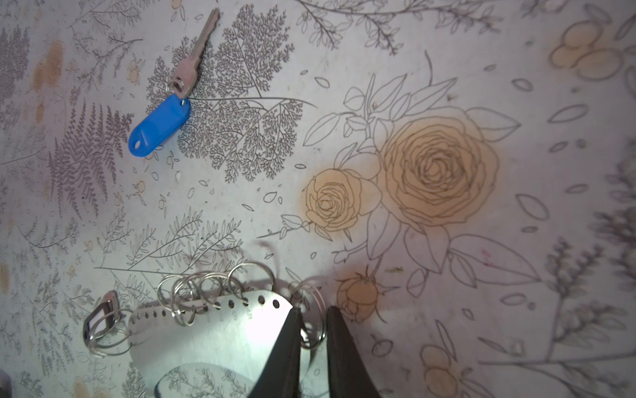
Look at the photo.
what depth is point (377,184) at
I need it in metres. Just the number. 0.092
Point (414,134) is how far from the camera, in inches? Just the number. 3.4
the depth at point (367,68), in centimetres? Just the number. 9.4
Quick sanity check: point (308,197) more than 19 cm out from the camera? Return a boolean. False
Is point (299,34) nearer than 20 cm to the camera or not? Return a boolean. True
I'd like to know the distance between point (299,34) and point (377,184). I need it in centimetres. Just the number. 7.8
